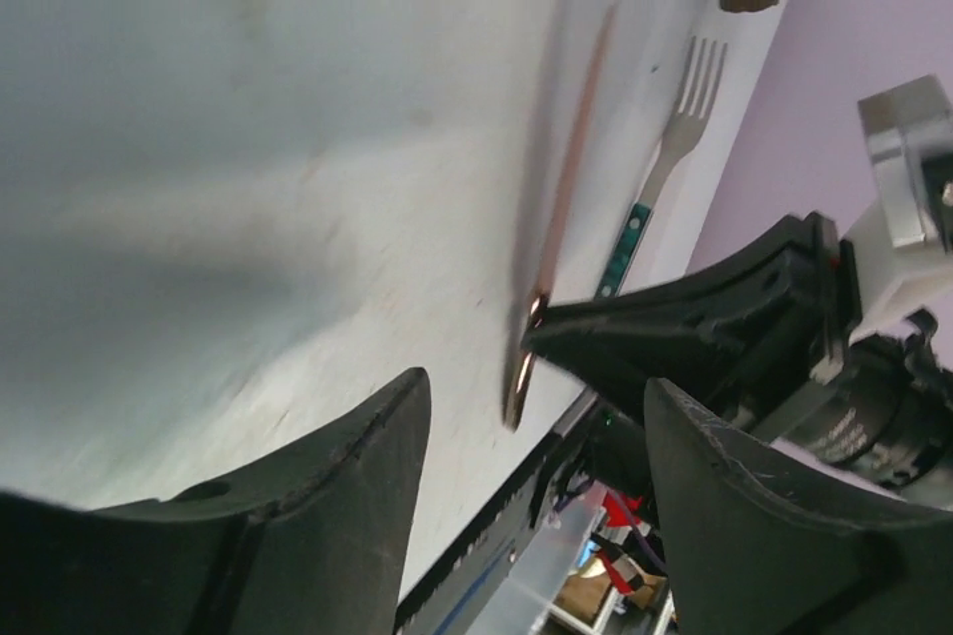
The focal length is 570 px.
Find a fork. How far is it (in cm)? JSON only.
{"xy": [699, 87], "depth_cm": 34.1}
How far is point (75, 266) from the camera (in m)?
0.09
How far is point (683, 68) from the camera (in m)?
0.34
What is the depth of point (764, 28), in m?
0.51
